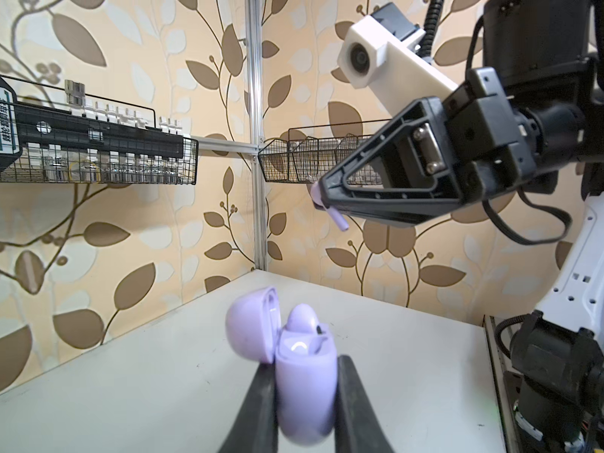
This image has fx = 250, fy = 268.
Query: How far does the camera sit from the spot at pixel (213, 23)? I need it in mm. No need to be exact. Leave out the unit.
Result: 735
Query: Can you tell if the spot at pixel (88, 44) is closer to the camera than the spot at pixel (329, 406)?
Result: Nope.
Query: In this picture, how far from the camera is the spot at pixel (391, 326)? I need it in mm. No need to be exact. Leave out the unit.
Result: 593
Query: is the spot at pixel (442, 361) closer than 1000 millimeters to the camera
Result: Yep.
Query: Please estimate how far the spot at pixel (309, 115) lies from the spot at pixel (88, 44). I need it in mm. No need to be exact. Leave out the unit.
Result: 532
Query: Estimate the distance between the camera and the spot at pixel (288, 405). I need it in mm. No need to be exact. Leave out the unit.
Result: 70
